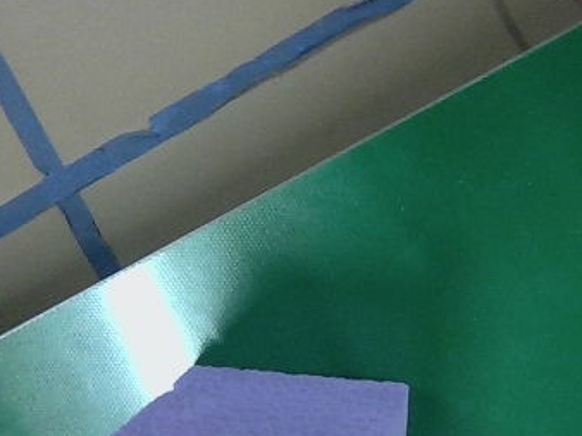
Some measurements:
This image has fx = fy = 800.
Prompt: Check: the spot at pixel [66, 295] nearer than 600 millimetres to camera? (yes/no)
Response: Yes.

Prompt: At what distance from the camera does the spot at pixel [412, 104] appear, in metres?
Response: Maybe 0.269 metres.

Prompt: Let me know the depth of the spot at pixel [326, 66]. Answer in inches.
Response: Close to 10.8 inches.

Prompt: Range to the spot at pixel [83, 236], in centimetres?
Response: Roughly 30.4 centimetres.

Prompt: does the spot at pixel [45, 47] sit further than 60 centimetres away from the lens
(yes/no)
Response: No.

